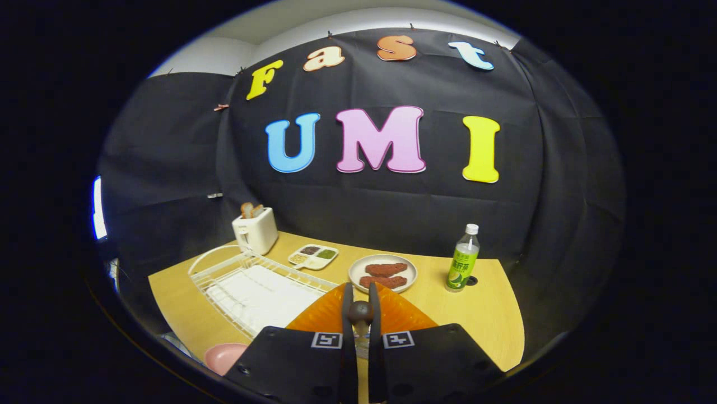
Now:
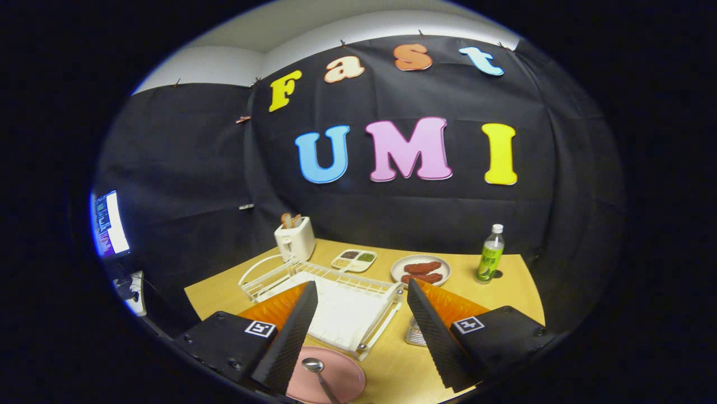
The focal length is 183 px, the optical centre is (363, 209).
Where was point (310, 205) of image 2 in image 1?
[276, 195]
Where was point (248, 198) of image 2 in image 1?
[218, 186]
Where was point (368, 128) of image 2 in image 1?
[339, 116]
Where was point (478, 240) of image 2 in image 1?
[451, 241]
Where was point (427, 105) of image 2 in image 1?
[404, 95]
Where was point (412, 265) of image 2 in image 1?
[374, 266]
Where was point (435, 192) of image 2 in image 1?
[406, 187]
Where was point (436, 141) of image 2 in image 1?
[410, 131]
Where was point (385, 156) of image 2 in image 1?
[354, 146]
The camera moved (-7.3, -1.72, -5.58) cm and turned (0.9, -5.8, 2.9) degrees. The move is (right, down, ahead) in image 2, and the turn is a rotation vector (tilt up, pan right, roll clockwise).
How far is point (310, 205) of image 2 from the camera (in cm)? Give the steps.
Same point in image 1: (276, 195)
Lens distortion: too large to triangulate
Depth by eye ≈ 92.3 cm
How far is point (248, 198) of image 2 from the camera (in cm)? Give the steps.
Same point in image 1: (218, 186)
Lens distortion: too large to triangulate
Depth by eye ≈ 98.7 cm
